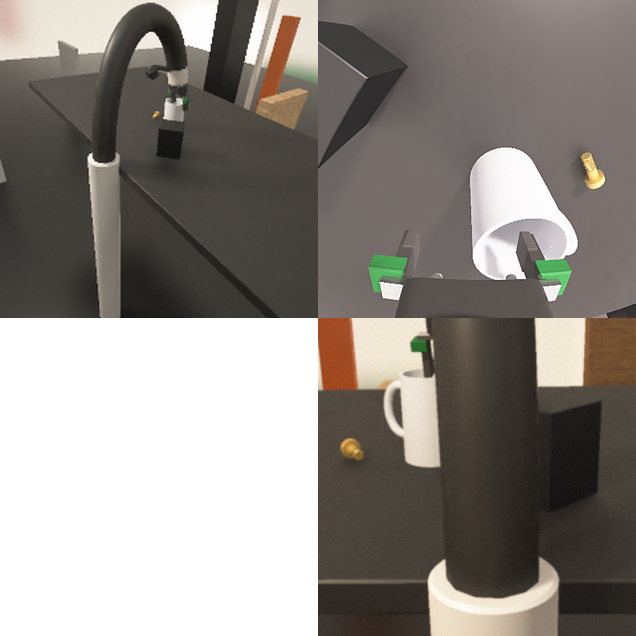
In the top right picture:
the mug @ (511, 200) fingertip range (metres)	0.039
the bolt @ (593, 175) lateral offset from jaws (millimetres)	right 134
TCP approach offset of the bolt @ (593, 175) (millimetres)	80
